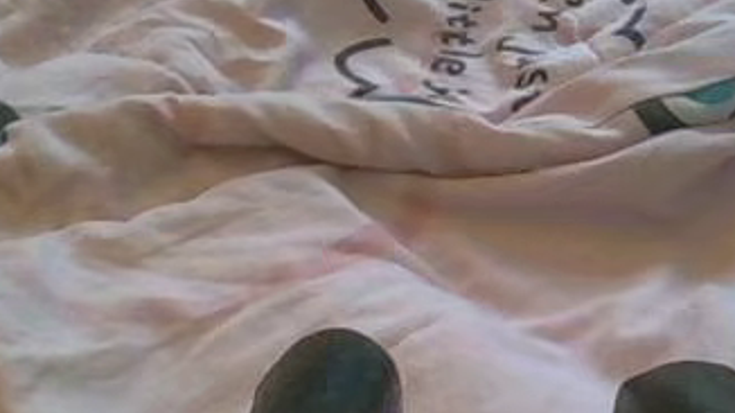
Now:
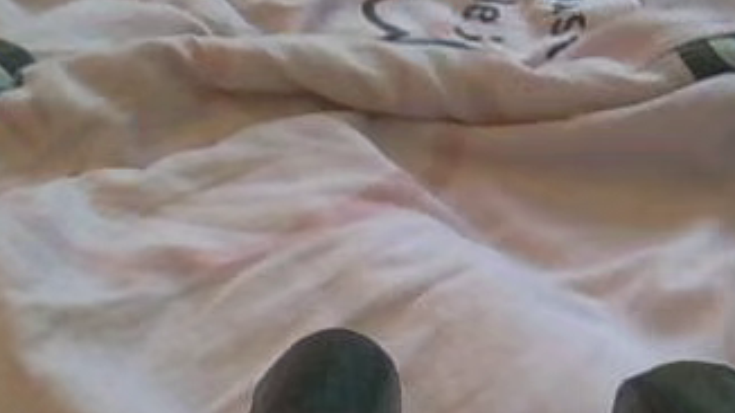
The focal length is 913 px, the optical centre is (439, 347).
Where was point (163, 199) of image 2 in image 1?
[144, 252]
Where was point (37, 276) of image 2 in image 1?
[23, 329]
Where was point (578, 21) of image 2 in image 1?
[540, 75]
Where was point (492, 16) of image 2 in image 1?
[459, 69]
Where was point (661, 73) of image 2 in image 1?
[618, 129]
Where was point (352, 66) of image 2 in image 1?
[325, 123]
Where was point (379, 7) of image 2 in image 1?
[351, 61]
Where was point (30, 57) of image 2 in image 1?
[14, 113]
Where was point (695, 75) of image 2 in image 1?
[650, 131]
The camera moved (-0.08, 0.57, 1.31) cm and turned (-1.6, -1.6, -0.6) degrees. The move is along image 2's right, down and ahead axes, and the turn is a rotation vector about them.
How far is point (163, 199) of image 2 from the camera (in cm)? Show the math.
In image 1: (144, 252)
Lens distortion: small
Without the rotation = (144, 252) rotated by (1.6, 1.6, 0.6) degrees = (172, 224)
Parallax in y = 224 − 199 = 25 px
Pixels from centre = 224 − 347 = -123 px
Depth = (focal length × move down − pixels from centre × move ahead) / parallax = (913 × 0.57 − (-123) × 1.31) / 25 = (520.41 − (-161.13)) / 25 = 681.54 / 25 = 27.3 cm
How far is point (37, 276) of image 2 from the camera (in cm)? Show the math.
In image 1: (23, 329)
Lens distortion: small
Without the rotation = (23, 329) rotated by (1.6, 1.6, 0.6) degrees = (53, 300)
Parallax in y = 300 − 276 = 24 px
Pixels from centre = 300 − 347 = -47 px
Depth = (focal length × move down − pixels from centre × move ahead) / parallax = (913 × 0.57 − (-47) × 1.31) / 24 = (520.41 − (-61.57)) / 24 = 581.98 / 24 = 24.2 cm
